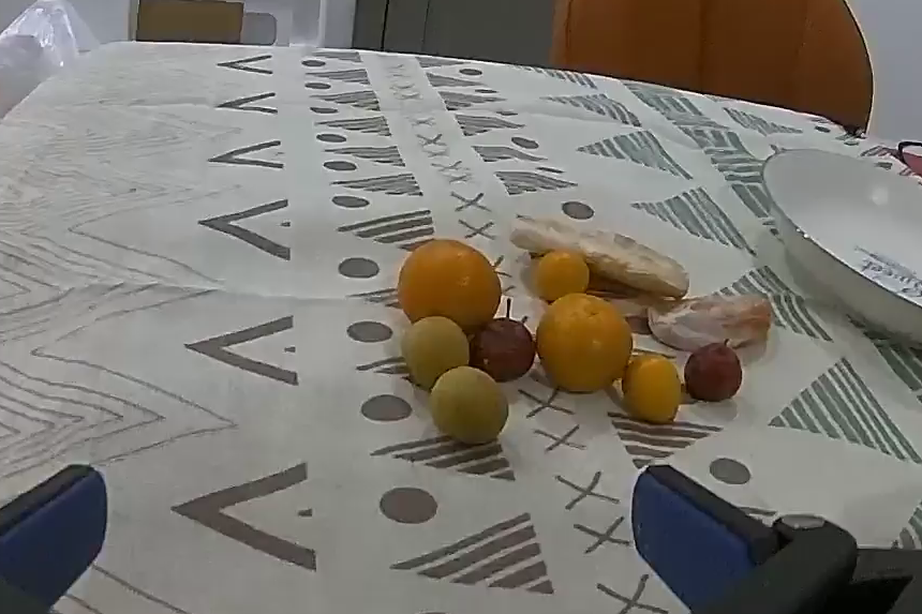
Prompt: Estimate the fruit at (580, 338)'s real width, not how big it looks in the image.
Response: The width across the fruit at (580, 338) works out to 37 millimetres.

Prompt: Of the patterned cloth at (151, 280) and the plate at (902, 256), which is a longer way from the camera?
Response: Between the plate at (902, 256) and the patterned cloth at (151, 280), the one that lies farther from the camera is the plate.

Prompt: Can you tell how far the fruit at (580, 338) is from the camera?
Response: The fruit at (580, 338) has a depth from the camera of 294 millimetres.

